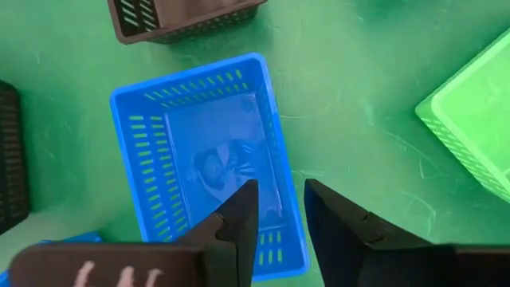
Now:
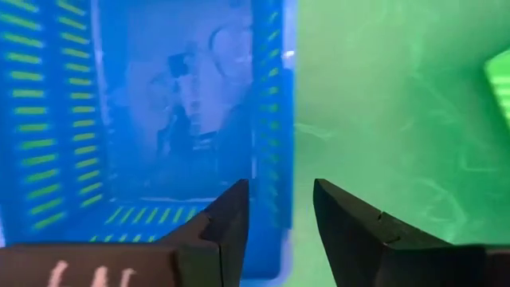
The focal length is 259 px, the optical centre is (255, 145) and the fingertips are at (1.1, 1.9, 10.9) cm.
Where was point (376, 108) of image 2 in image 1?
[351, 150]
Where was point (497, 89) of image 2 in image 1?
[426, 125]
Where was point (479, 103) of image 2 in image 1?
[424, 132]
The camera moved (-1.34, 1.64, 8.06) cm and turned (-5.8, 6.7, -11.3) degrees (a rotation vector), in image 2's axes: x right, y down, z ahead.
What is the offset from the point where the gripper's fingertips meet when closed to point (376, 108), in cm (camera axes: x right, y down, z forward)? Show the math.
Match in image 1: (351, 150)
Lens distortion: small
Without the rotation = (351, 150) rotated by (5.8, -6.7, 11.3) degrees = (318, 139)
Disparity in x = 318 - 376 = -58 px
Pixels from centre = 318 - 255 = 63 px
Depth = (focal length · move right - pixels from centre · move ahead) / disparity = (259 · (-1.34) - 63 · 8.06) / (-58) = (-347.06 - 507.78) / (-58) = -854.84 / (-58) = 14.7 cm
Right of the camera = (x - centre x) · depth / focal length = (376 - 255) · 14.7 / 259 = 6.9 cm
Down from the camera = (y - centre y) · depth / focal length = (108 - 145) · 14.7 / 259 = -2.1 cm
From the fingertips = (right, down, depth) - fingertips = (6.9, -2.1, 14.7) - (1.1, 1.9, 10.9) = (5.8, -4.0, 3.8) cm
Between the fingers? no
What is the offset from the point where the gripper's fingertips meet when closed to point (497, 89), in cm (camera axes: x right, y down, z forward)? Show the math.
Match in image 1: (426, 125)
Lens distortion: small
Without the rotation = (426, 125) rotated by (5.8, -6.7, 11.3) degrees = (390, 130)
Disparity in x = 390 - 497 = -107 px
Pixels from centre = 390 - 255 = 135 px
Depth = (focal length · move right - pixels from centre · move ahead) / disparity = (259 · (-1.34) - 135 · 8.06) / (-107) = (-347.06 - 1088.1) / (-107) = -1435.16 / (-107) = 13.4 cm
Right of the camera ≈ 12.7 cm
Down from the camera ≈ -2.9 cm
From the fingertips = (right, down, depth) - fingertips = (12.7, -2.9, 13.4) - (1.1, 1.9, 10.9) = (11.6, -4.8, 2.5) cm
Between the fingers? no
